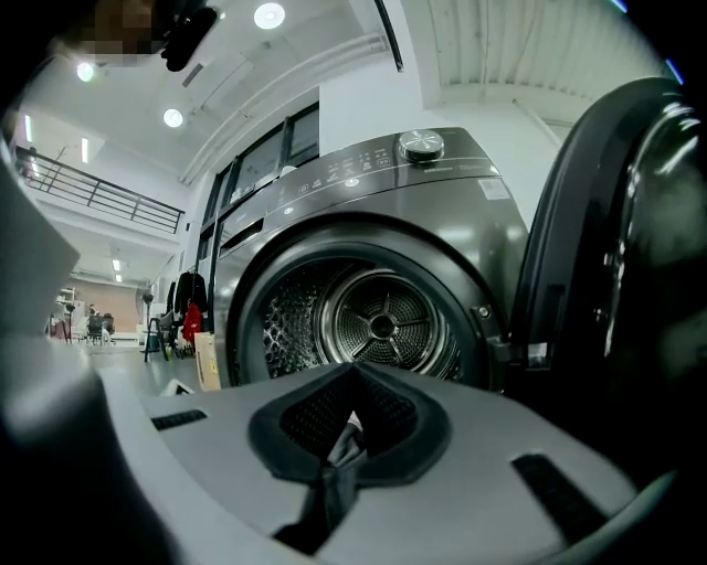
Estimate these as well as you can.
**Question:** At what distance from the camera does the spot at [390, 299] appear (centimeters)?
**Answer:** 66.4

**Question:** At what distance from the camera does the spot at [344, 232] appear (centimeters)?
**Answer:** 23.0

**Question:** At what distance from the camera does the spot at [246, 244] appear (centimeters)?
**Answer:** 28.6

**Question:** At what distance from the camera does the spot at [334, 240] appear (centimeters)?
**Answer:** 23.5

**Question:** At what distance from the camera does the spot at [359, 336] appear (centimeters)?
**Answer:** 68.2

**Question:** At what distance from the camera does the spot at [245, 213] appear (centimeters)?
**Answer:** 31.9

